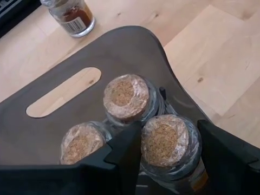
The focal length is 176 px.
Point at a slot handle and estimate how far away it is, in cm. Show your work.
Position in the image: (65, 92)
Edge pixels: (30, 116), (98, 69)
Span in the image = sqrt((98 - 30)^2 + (116 - 69)^2) = 83 px
Actual span: about 9.2 cm
Distance from the camera = focal length * actual span / span in the image = 176 * 9.2 / 83 = 19.5 cm
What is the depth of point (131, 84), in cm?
11.1
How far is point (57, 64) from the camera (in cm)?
21.2
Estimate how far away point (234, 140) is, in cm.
7.5
